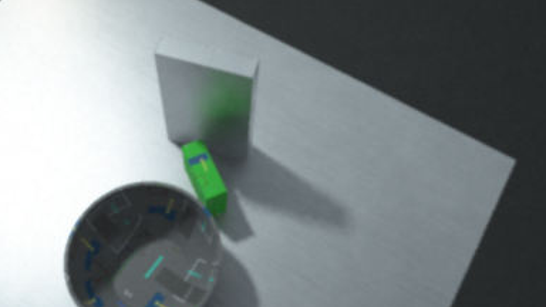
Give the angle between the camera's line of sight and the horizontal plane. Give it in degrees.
62°
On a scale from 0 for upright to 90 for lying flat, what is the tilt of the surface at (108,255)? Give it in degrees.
50°
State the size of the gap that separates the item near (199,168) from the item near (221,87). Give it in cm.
1.8 cm
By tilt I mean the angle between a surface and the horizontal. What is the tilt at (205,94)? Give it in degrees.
90°
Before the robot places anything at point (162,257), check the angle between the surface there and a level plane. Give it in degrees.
0°
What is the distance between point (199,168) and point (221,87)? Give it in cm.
12.0 cm
